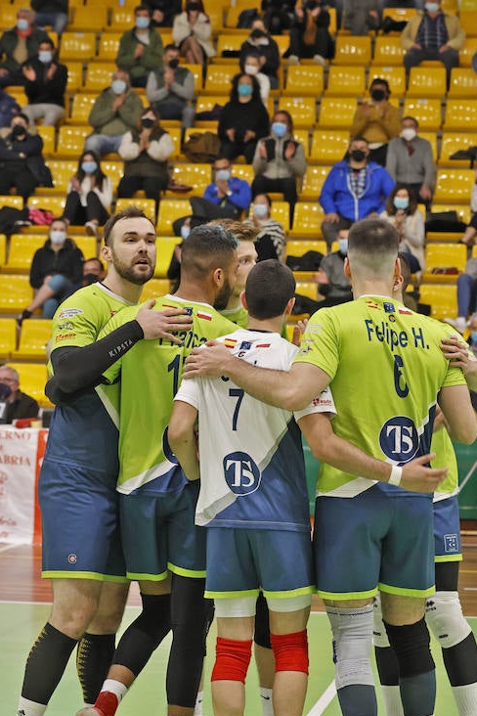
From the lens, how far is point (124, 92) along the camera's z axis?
71.0ft

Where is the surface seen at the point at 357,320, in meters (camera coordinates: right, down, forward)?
(0.44, -0.14, 5.92)

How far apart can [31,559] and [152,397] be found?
747cm

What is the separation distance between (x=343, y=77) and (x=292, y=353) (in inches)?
673

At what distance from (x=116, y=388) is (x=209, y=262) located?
615 mm

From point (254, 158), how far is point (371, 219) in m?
14.2

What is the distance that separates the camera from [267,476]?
596 centimetres

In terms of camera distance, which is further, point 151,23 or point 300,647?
point 151,23

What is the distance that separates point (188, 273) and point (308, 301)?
9498mm

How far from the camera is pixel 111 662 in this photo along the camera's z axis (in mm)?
6426

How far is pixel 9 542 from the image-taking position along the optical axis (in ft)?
47.5

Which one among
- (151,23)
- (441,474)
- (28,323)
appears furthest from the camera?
(151,23)

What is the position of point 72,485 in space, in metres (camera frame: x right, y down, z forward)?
(-0.63, 0.49, 6.21)

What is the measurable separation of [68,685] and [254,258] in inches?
105

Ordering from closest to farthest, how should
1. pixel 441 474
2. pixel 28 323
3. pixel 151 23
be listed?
pixel 441 474
pixel 28 323
pixel 151 23

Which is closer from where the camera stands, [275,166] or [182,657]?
[182,657]

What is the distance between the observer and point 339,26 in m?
23.8

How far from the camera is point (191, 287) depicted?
6259mm

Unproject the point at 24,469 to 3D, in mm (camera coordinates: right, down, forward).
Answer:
(-1906, 986, 14487)

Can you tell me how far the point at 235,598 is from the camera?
19.5 feet

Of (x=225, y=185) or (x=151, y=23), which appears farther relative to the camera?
(x=151, y=23)

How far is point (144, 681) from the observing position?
8.59 metres

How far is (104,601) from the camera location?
20.8ft
